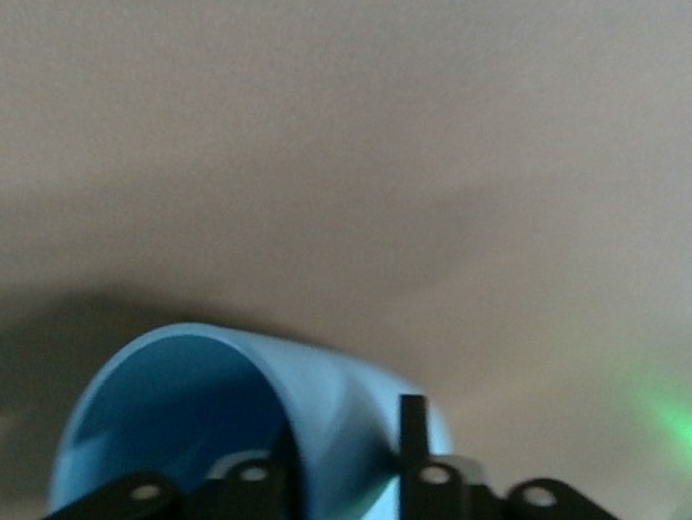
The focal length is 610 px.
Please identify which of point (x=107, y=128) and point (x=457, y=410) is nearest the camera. point (x=107, y=128)
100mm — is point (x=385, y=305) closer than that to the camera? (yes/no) no
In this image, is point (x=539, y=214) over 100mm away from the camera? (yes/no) yes
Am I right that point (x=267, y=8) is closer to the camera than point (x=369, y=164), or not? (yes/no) yes
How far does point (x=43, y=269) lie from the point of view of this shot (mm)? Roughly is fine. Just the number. 148
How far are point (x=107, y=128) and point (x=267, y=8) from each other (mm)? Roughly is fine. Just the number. 44
